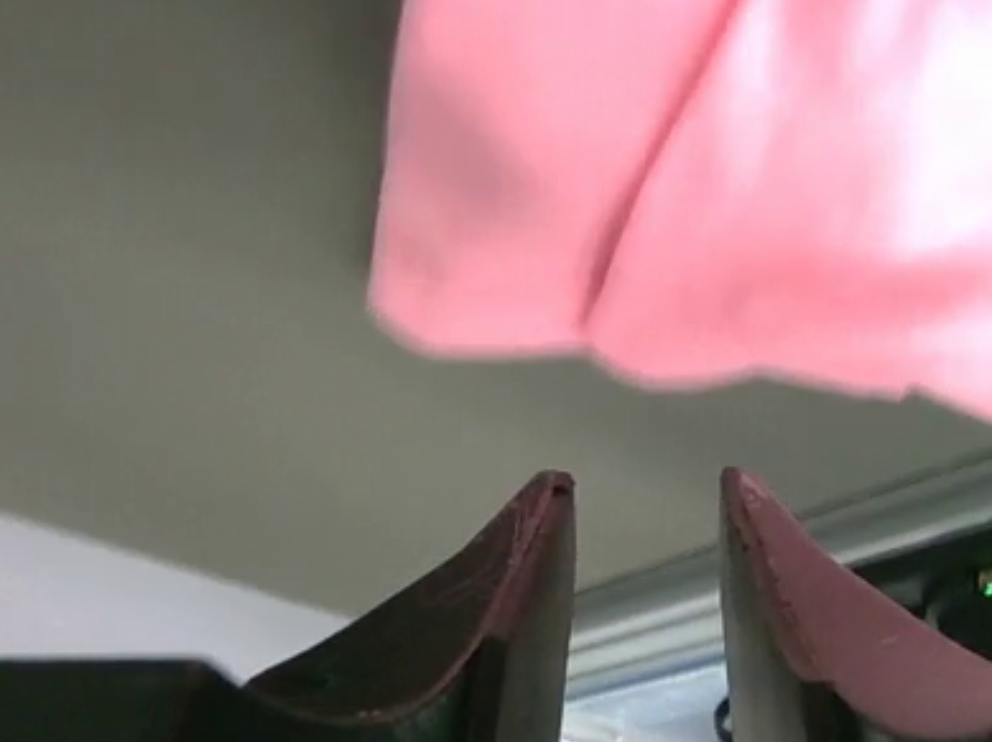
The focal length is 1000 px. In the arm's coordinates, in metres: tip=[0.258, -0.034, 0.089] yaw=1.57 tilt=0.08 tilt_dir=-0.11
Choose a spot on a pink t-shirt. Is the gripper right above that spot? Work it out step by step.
Pink t-shirt: pixel (906, 85)
Going straight down, the gripper lands at: (648, 194)
Error right in the image ~ 0.045 m
Error up in the image ~ 0.020 m
Image right, in the arm's axes = (cos(yaw), sin(yaw)) = (cos(1.57), sin(1.57)) = (0.001, 1.000)
Image up, in the arm's axes = (-sin(yaw), cos(yaw)) = (-1.000, 0.001)
Move = error right * image right + error up * image up = 0.045 * (0.001, 1.000) + 0.020 * (-1.000, 0.001) = (-0.020, 0.045) m
Target = tip + move = (0.258, -0.034) + (-0.020, 0.045) = (0.238, 0.011) m
Length of the move = sqrt((-0.020)**2 + 0.045**2) = 0.049 m
Lined up (within 0.02 m)? 0.049 >= 0.02, so no
